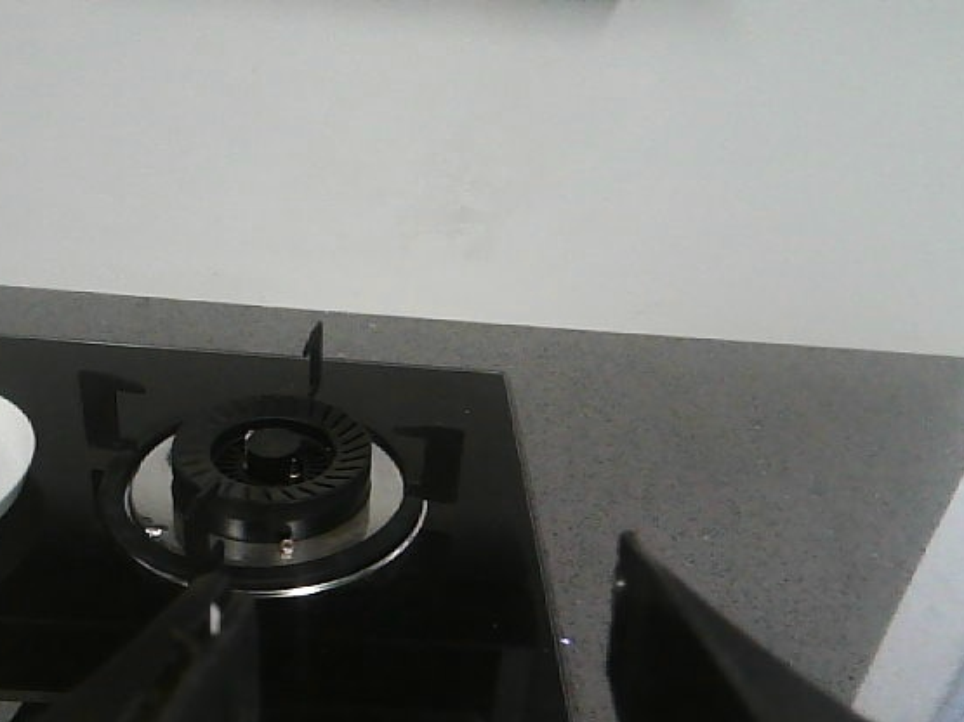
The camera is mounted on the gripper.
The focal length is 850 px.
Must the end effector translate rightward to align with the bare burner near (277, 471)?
No.
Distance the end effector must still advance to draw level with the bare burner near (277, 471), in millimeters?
318mm.
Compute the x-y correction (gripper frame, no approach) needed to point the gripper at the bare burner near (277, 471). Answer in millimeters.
Left: 76mm, down: 127mm.
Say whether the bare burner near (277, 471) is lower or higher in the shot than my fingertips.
Higher.
